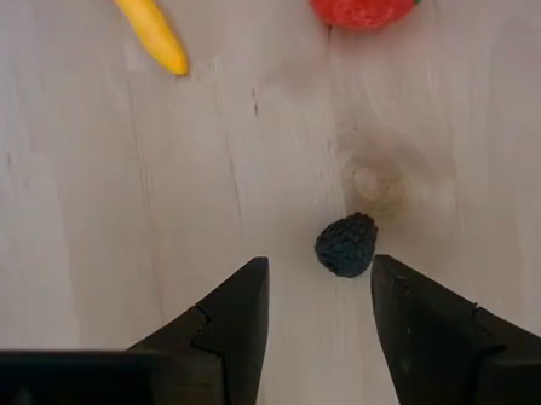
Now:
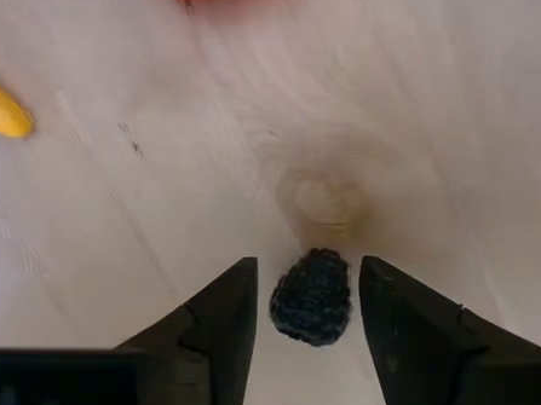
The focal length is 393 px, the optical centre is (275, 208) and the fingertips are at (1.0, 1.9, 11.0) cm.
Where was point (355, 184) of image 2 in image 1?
[397, 179]
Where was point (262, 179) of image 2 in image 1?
[336, 158]
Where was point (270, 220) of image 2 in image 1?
[332, 187]
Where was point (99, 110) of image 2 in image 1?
[240, 76]
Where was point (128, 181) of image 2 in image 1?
[240, 132]
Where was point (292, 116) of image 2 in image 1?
[370, 121]
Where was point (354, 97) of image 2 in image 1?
[414, 120]
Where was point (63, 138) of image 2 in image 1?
[206, 86]
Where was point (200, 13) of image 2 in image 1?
[333, 40]
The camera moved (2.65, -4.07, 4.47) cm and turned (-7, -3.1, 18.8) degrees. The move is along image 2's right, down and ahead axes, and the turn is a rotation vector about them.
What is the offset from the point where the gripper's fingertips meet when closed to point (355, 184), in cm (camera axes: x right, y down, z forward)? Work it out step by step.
Same point in image 1: (397, 179)
Lens distortion: small
With the camera's turn undone = (397, 179) rotated by (7, 3.1, -18.8) degrees = (399, 87)
Parallax in y = 87 - 184 = -97 px
Pixels from centre = 87 - 208 = -121 px
Depth = (focal length * move down - pixels from centre * move ahead) / parallax = (393 * (-4.07) - (-121) * 4.47) / (-97) = (-1599.51 - (-540.87)) / (-97) = -1058.64 / (-97) = 10.9 cm
Right of the camera = (x - centre x) * depth / focal length = (355 - 275) * 10.9 / 393 = 2.2 cm
Down from the camera = (y - centre y) * depth / focal length = (184 - 208) * 10.9 / 393 = -0.7 cm
Offset = (right, down, depth) - fingertips = (2.2, -0.7, 10.9) - (1.0, 1.9, 11.0) = (1.2, -2.6, -0.1) cm
Between the fingers? no
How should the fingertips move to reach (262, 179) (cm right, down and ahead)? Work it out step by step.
Same point in image 1: (336, 158)
Lens distortion: small
With the camera's turn undone = (336, 158) rotated by (7, 3.1, -18.8) degrees = (331, 87)
Parallax in y = 87 - 179 = -92 px
Pixels from centre = 87 - 208 = -121 px
Depth = (focal length * move down - pixels from centre * move ahead) / parallax = (393 * (-4.07) - (-121) * 4.47) / (-92) = (-1599.51 - (-540.87)) / (-92) = -1058.64 / (-92) = 11.5 cm
Right of the camera = (x - centre x) * depth / focal length = (262 - 275) * 11.5 / 393 = -0.4 cm
Down from the camera = (y - centre y) * depth / focal length = (179 - 208) * 11.5 / 393 = -0.8 cm
Offset = (right, down, depth) - fingertips = (-0.4, -0.8, 11.5) - (1.0, 1.9, 11.0) = (-1.4, -2.7, 0.5) cm
Between the fingers? no
